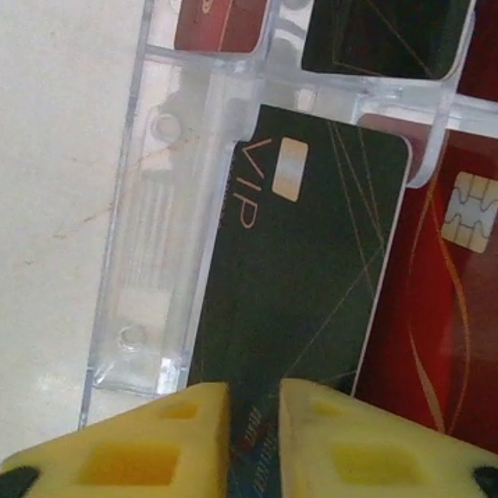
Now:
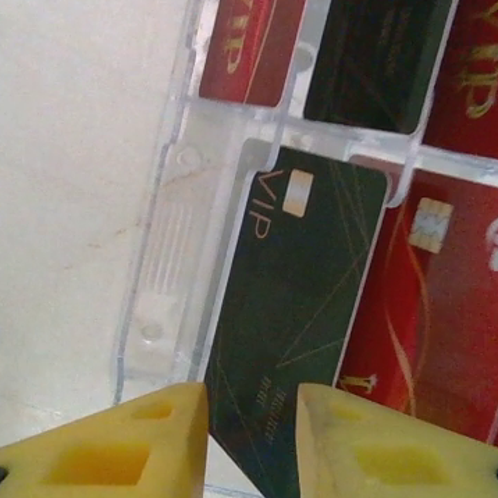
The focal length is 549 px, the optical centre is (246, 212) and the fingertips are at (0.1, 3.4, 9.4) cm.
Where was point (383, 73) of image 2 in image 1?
out of view
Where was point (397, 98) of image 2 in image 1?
[423, 30]
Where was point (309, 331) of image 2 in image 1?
[312, 350]
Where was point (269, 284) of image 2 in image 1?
[259, 287]
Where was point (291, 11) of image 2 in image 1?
out of view
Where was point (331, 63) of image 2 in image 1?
out of view
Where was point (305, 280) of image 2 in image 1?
[303, 283]
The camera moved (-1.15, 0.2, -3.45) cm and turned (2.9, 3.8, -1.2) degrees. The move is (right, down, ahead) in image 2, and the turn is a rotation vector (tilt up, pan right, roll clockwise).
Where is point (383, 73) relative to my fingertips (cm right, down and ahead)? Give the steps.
Match in image 1: out of view, so can't triangulate
Depth by eye ≈ 12.6 cm
Right of the camera = (x - centre x) * depth / focal length = (383 - 246) * 12.6 / 549 = 3.1 cm
Down from the camera = (y - centre y) * depth / focal length = (73 - 212) * 12.6 / 549 = -3.2 cm
Offset = (right, down, depth) - fingertips = (3.1, -3.2, 12.6) - (0.1, 3.4, 9.4) = (3.0, -6.6, 3.2) cm
Is that point where the fingertips would close? no
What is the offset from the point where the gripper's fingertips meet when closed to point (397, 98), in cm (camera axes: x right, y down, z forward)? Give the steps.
Match in image 1: (423, 30)
Lens distortion: small
Without the rotation = (423, 30) rotated by (-2.9, -3.8, 1.2) degrees = (385, 67)
Parallax in y = 67 - 98 = -31 px
Pixels from centre = 67 - 212 = -145 px
Depth = (focal length * move down - pixels from centre * move ahead) / parallax = (549 * 0.2 - (-145) * (-3.45)) / (-31) = (109.8 - 500.25) / (-31) = -390.45 / (-31) = 12.6 cm
Right of the camera = (x - centre x) * depth / focal length = (397 - 246) * 12.6 / 549 = 3.5 cm
Down from the camera = (y - centre y) * depth / focal length = (98 - 212) * 12.6 / 549 = -2.6 cm
Offset = (right, down, depth) - fingertips = (3.5, -2.6, 12.6) - (0.1, 3.4, 9.4) = (3.4, -6.0, 3.2) cm
Is that point where the fingertips would close? no
